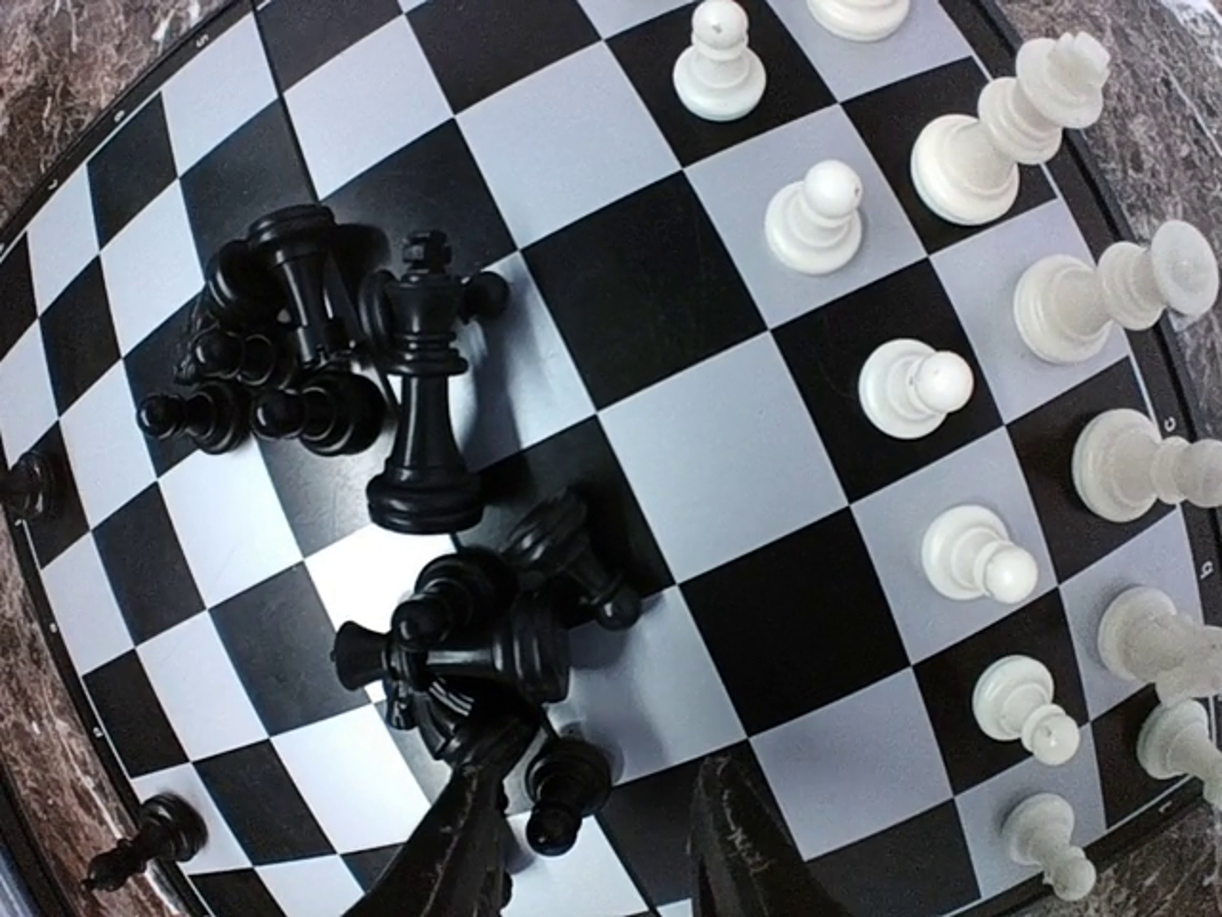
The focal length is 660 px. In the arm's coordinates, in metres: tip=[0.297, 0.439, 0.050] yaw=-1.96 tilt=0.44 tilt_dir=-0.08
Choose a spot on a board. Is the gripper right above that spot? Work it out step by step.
Board: pixel (663, 373)
Where the gripper would land: (610, 744)
Error right in the image ≈ 0.010 m
Error up in the image ≈ 0.066 m
Image right, in the arm's axes = (cos(yaw), sin(yaw)) = (cos(-1.96), sin(-1.96)) = (-0.379, -0.925)
Image up, in the arm's axes = (-sin(yaw), cos(yaw)) = (0.925, -0.379)
Move = error right × image right + error up × image up = 0.010 × (-0.379, -0.925) + 0.066 × (0.925, -0.379) = (0.057, -0.034) m
New position = tip + move = (0.297, 0.439) + (0.057, -0.034) = (0.354, 0.405) m
Distance to move = √(0.057² + (-0.034)²) = 0.066 m
Lined up (within 0.02 m)? 0.066 ≥ 0.02, so no
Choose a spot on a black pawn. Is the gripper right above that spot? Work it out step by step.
Black pawn: pixel (569, 772)
Where the gripper would land: (610, 744)
Error right in the image ≈ -0.006 m
Error up in the image ≈ -0.004 m
Image right, in the arm's axes = (cos(yaw), sin(yaw)) = (cos(-1.96), sin(-1.96)) = (-0.379, -0.925)
Image up, in the arm's axes = (-sin(yaw), cos(yaw)) = (0.925, -0.379)
Move = error right × image right + error up × image up = -0.006 × (-0.379, -0.925) + (-0.004) × (0.925, -0.379) = (-0.001, 0.007) m
New position = tip + move = (0.297, 0.439) + (-0.001, 0.007) = (0.296, 0.446) m
Distance to move = √((-0.001)² + 0.007²) = 0.007 m
Lined up (within 0.02 m)? 0.007 < 0.02, so yes
